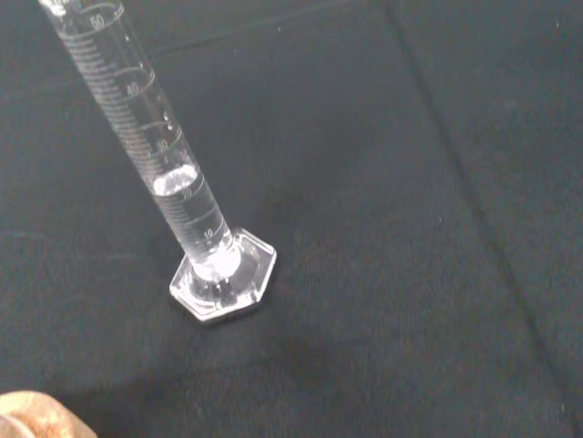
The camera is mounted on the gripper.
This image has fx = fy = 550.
[request] How far does the point at <250, 51> lie from the point of view of this shot?
a) 34.5 cm
b) 24.4 cm
c) 48.9 cm
[reply] c)
[request] How far would I have to move to get from the point at <568, 234> to the point at <168, 385> in a straight line?
a) 21.2 cm
b) 12.4 cm
[reply] a)
[request] Is the point at <397, 354> nearer the camera than the point at <564, 191>, or is it the reverse?
a) the point at <397, 354>
b) the point at <564, 191>
[reply] a)
[request] Which lies at the greater depth: the point at <12, 285> or the point at <568, 234>?
a) the point at <12, 285>
b) the point at <568, 234>
[reply] a)
[request] Which sits in front relative to the camera, the point at <356, 109> or the point at <168, 385>?
a) the point at <168, 385>
b) the point at <356, 109>
[reply] a)
[request] Between the point at <564, 191> and the point at <250, 51>, what's the distance?
a) 29.3 cm
b) 55.2 cm
c) 15.6 cm
d) 104.0 cm
[reply] a)
